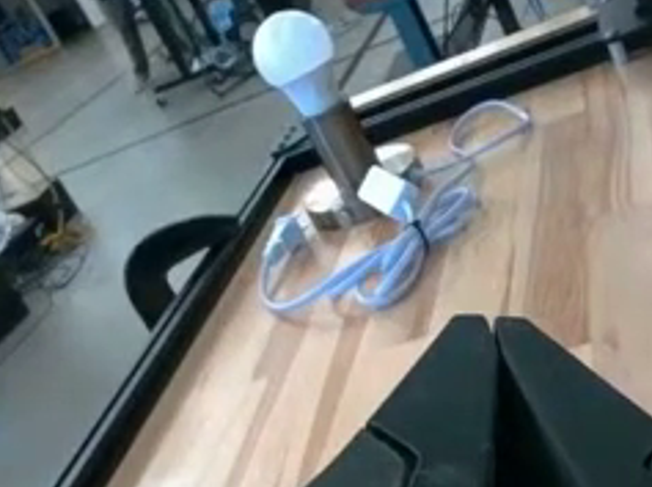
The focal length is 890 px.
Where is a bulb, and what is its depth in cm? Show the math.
Position in the image: (290, 45)
Opposite edges: (264, 21), (340, 97)
Span in pixels = √((340 - 264)² + (97 - 21)²) = 107 px
Physical span ≈ 7.7 cm
Depth = focal length · physical span / span in pixels = 890 · 7.7 / 107 = 64.0 cm
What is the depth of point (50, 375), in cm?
316.1
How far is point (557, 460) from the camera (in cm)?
7.2
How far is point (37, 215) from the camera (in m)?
4.615
